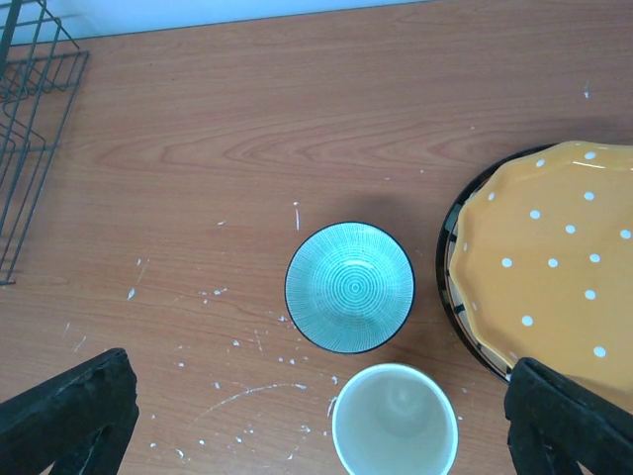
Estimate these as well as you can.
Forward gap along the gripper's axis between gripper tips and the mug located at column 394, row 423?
15.4 centimetres.

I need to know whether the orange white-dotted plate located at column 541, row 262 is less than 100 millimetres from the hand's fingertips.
No.

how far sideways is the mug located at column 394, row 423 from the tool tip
Right by 6.5 centimetres.

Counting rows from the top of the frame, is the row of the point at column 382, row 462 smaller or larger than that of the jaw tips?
Larger.

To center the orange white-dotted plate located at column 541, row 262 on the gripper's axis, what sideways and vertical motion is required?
Right by 16.9 centimetres, then down by 8.2 centimetres.

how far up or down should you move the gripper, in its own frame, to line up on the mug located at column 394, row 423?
Down by 22.9 centimetres.

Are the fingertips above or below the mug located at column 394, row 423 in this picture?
Above.

